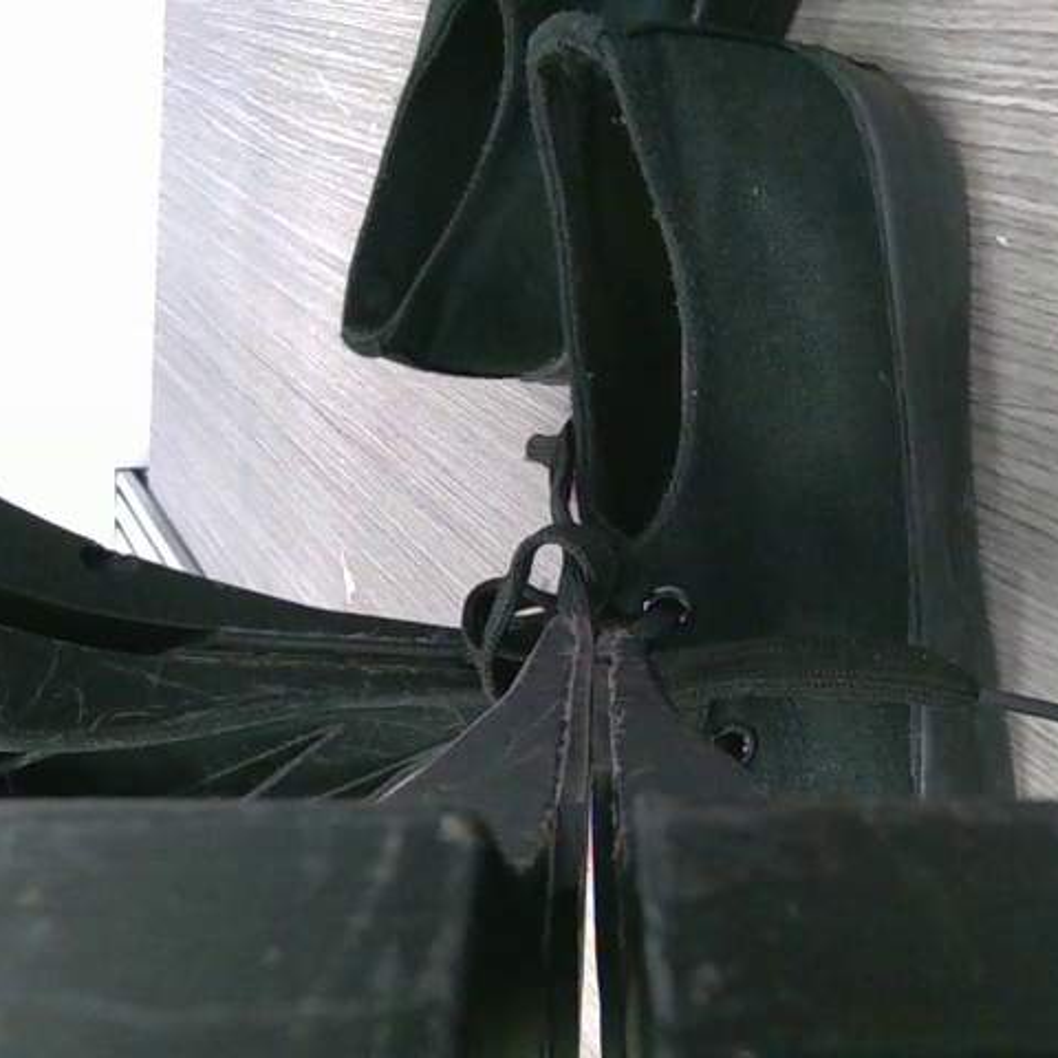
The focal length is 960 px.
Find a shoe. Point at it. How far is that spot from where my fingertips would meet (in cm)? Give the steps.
Where the fingertips would meet: at (593, 640), depth ≈ 14.9 cm
Shoe: at (754, 177), depth ≈ 16.1 cm
Forward = object depth - fingertip depth = 16.1 - 14.9 = 1.2 cm
Right of the fingertips ≈ 2.7 cm
Down from the fingertips ≈ -7.7 cm
Distance = sqrt(forward^2 + right^2 + down^2) = sqrt(1.2^2 + 2.7^2 + (-7.7)^2) = 8.2 cm
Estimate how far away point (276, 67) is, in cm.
43.5
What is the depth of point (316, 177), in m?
0.412
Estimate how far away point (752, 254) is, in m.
0.164
